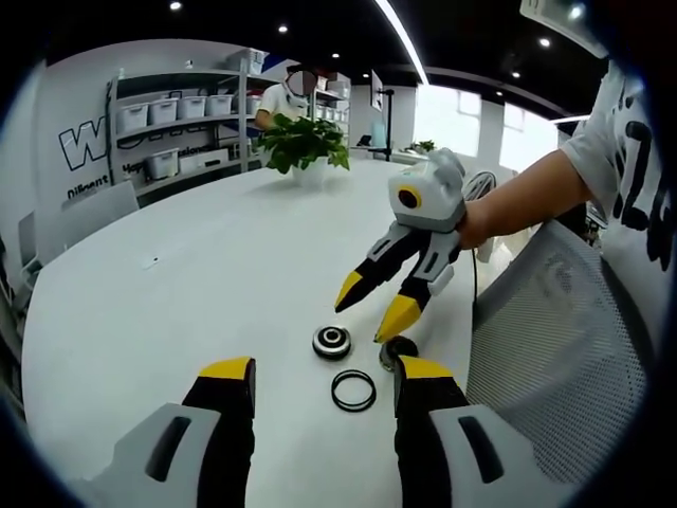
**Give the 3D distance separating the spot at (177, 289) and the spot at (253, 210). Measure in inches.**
14.9in

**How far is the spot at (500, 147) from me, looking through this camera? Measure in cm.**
372.7cm

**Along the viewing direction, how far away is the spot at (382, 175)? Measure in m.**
1.193m

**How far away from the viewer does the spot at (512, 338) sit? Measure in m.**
0.210m

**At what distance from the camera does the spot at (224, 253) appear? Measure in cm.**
41.5cm

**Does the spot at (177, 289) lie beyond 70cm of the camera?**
no

